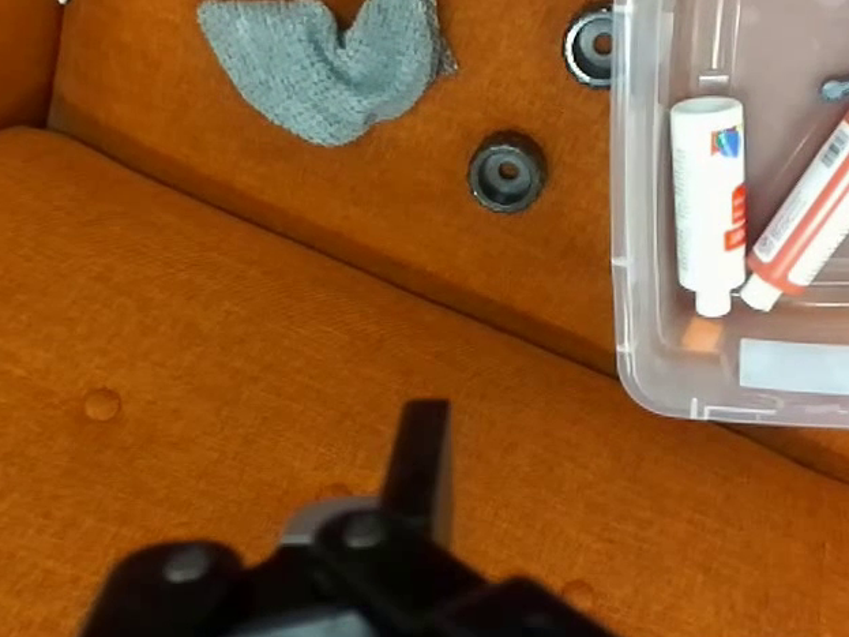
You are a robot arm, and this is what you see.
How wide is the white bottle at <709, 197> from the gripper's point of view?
~5.3 cm
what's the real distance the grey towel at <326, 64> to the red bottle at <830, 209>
~37.9 cm
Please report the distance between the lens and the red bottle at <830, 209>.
~72.5 cm
